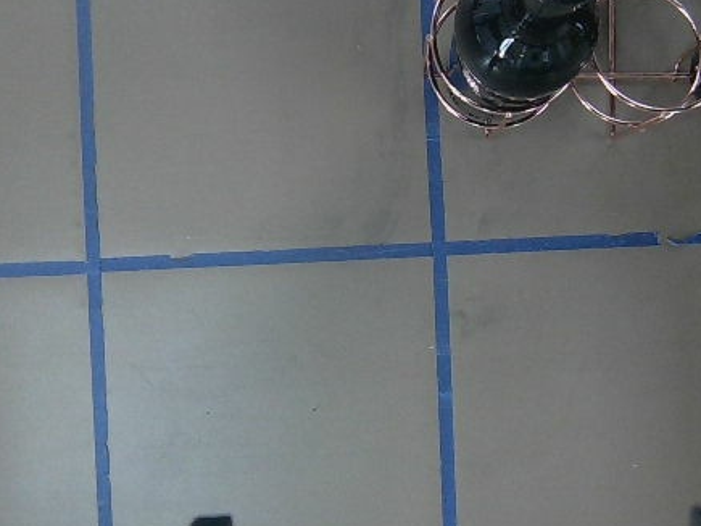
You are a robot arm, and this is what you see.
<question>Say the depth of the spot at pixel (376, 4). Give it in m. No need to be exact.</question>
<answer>It's about 0.52 meters away.</answer>
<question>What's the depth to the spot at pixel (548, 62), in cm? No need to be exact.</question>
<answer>The depth is 34 centimeters.</answer>
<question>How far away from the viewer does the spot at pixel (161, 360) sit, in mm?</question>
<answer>Approximately 539 millimeters.</answer>
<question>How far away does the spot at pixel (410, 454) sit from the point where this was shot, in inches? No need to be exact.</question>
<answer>It's roughly 21 inches from the lens.</answer>
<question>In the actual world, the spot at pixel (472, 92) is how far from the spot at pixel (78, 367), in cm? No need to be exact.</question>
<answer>That's roughly 34 centimeters.</answer>
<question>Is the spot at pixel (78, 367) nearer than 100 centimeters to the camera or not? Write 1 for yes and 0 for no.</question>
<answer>1</answer>
